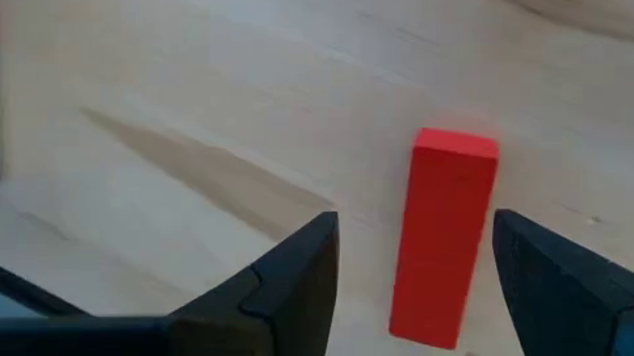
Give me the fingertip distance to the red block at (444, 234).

2.5 cm

